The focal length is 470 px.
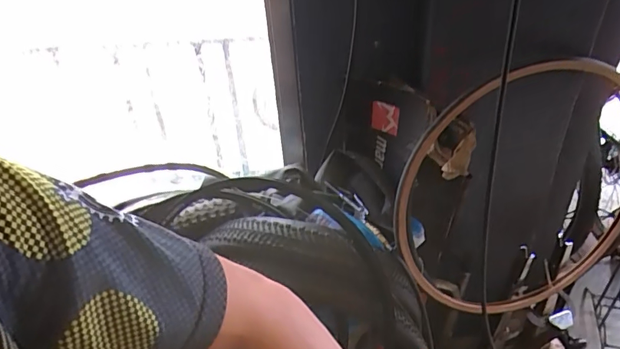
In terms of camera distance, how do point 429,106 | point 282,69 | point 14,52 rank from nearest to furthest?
point 429,106
point 282,69
point 14,52

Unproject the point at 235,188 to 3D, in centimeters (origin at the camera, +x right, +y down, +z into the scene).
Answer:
(-16.1, 3.1, 104.9)

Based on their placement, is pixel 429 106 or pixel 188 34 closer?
pixel 429 106

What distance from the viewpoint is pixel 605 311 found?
4.752 feet

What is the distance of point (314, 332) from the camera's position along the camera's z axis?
361 millimetres

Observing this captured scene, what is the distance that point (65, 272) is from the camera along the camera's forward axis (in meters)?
0.245

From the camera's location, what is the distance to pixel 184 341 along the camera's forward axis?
0.969ft

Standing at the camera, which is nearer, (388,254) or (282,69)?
(388,254)

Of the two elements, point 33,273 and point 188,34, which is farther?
point 188,34

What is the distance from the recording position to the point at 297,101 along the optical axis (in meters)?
1.177

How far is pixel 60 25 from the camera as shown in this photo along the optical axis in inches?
48.35

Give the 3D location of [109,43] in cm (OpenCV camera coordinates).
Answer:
(-49.0, -32.3, 121.1)

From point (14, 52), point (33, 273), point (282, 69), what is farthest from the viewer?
point (14, 52)

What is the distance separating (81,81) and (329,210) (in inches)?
30.60

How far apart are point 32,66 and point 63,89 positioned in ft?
0.288

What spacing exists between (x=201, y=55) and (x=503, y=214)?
94.9 centimetres

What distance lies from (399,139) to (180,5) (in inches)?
23.06

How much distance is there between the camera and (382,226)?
1039mm

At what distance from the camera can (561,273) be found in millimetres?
1165

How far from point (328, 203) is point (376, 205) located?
13.0 centimetres

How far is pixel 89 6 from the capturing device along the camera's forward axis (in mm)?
1166

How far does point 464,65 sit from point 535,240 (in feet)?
2.026

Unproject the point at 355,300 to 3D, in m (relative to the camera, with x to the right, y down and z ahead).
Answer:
(0.096, 0.265, 0.983)
